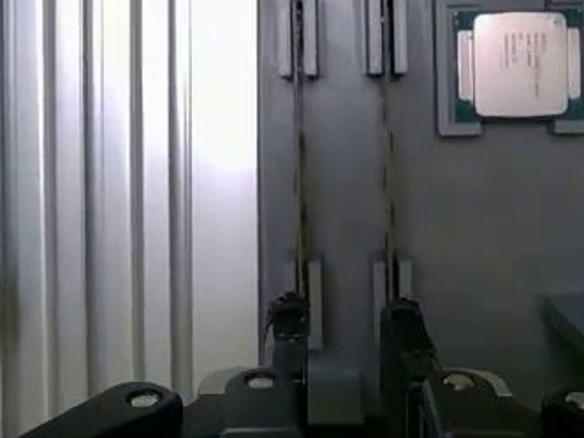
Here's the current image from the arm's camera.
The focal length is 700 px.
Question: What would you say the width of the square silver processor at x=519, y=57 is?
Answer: Just about 4.8cm.

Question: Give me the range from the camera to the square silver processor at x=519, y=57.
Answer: About 27.6cm.

